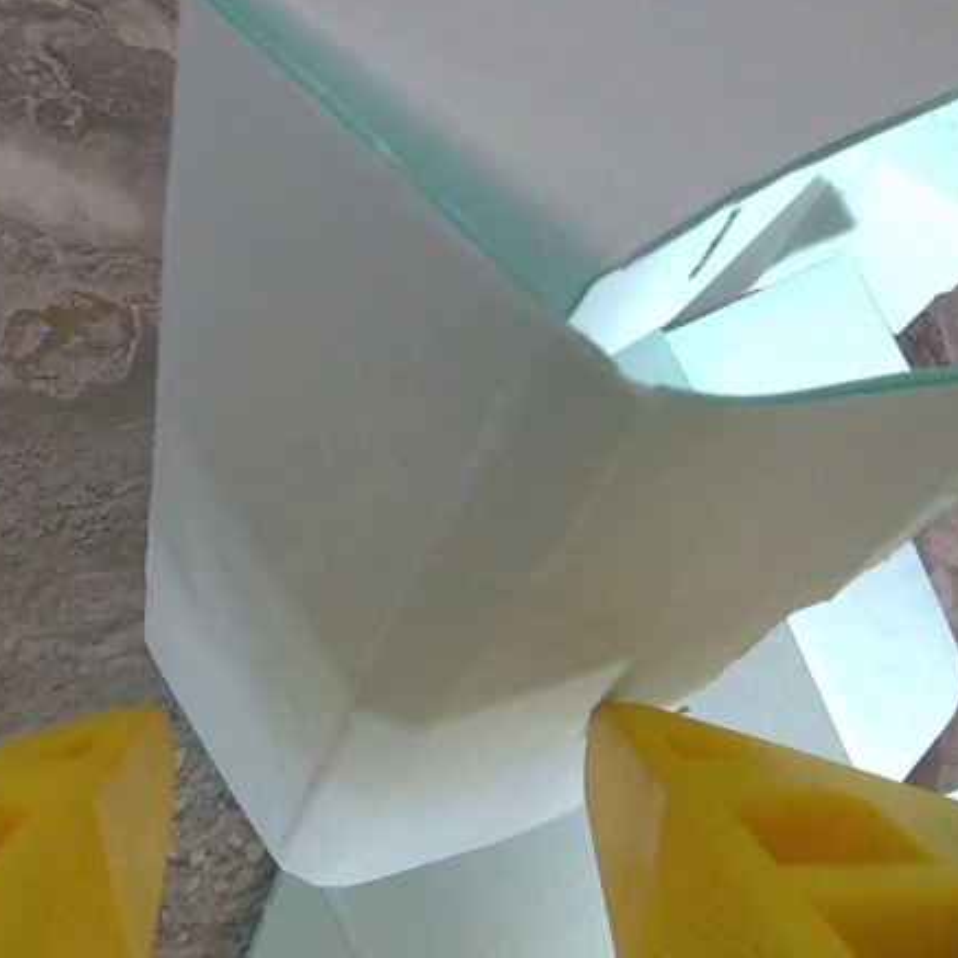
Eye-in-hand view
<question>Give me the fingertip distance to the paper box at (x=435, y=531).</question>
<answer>The fingertips are 4.1 cm from the paper box at (x=435, y=531).</answer>
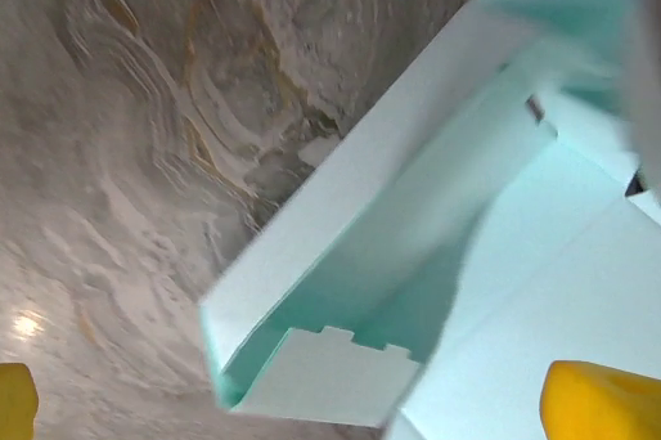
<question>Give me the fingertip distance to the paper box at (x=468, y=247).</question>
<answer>The fingertips are 17.3 cm from the paper box at (x=468, y=247).</answer>
